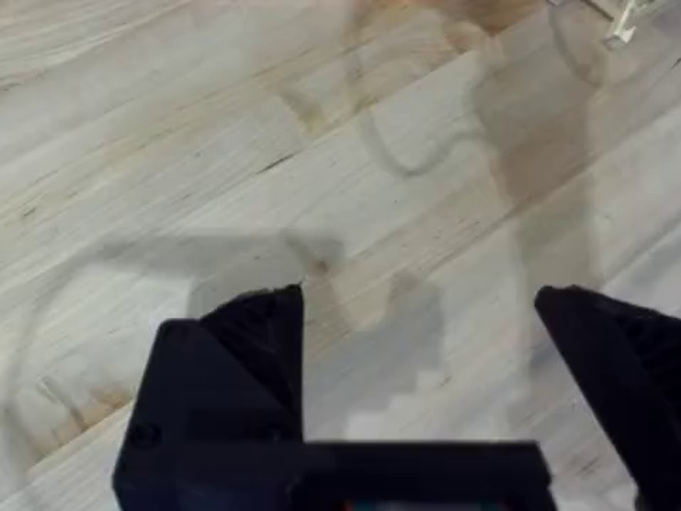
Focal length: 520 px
Input: Which is at a greater distance from the camera, the surface at <447, 371> or the surface at <70, 213>?
Output: the surface at <447, 371>
